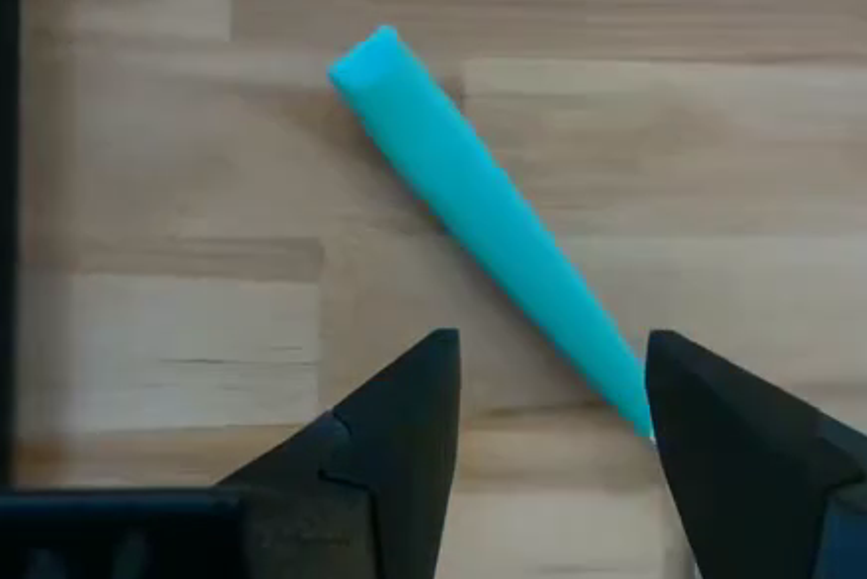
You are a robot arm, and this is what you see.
The gap from the gripper tips to the teal handle is around 0.05 m.
